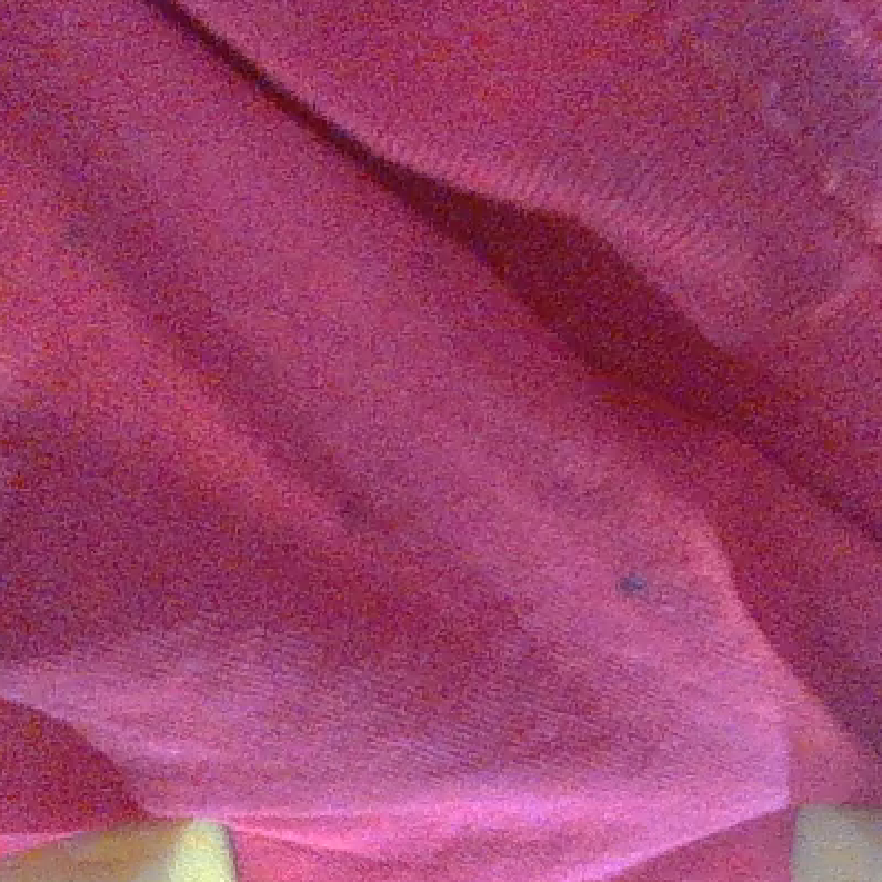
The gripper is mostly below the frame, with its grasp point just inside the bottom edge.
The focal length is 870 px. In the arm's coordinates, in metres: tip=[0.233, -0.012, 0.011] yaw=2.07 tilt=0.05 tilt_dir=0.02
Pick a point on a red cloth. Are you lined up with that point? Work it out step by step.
Red cloth: pixel (487, 443)
Going straight down, the gripper lands at: (517, 840)
Offset right in the image ≈ -0.002 m
Offset up in the image ≈ 0.047 m
Image right, in the arm's axes = (cos(yaw), sin(yaw)) = (cos(2.07), sin(2.07)) = (-0.479, 0.878)
Image up, in the arm's axes = (-sin(yaw), cos(yaw)) = (-0.878, -0.479)
Move = offset right × image right + offset up × image up = -0.002 × (-0.479, 0.878) + 0.047 × (-0.878, -0.479) = (-0.040, -0.024) m
New position = tip + move = (0.233, -0.012) + (-0.040, -0.024) = (0.193, -0.036) m
Distance to move = √((-0.040)² + (-0.024)²) = 0.047 m
Lined up (within 0.02 m)? 0.047 ≥ 0.02, so no
